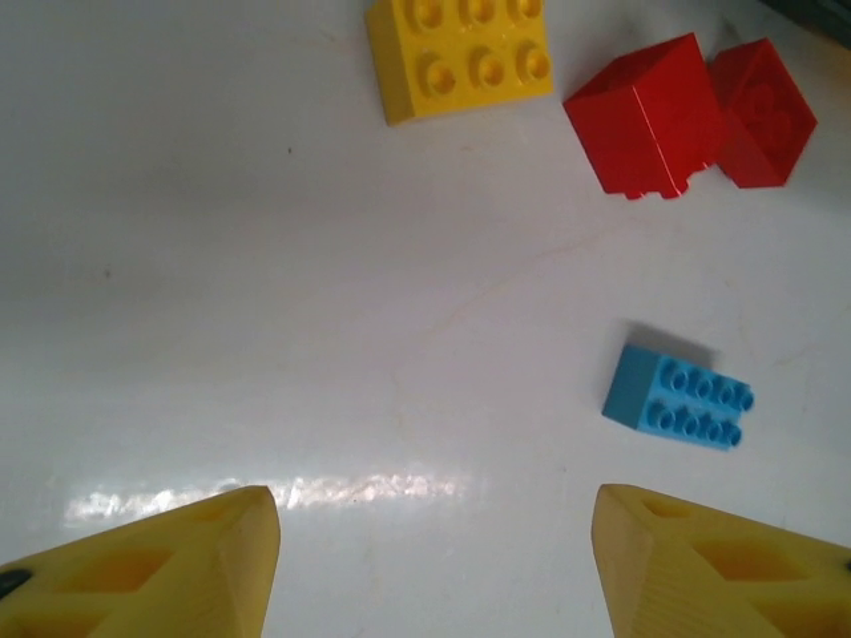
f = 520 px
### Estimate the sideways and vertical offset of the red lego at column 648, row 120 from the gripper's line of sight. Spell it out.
seven centimetres right, six centimetres up

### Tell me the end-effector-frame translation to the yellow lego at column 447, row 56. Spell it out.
zero centimetres right, seven centimetres up, nine centimetres forward

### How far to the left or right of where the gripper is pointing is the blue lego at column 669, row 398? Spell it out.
nine centimetres right

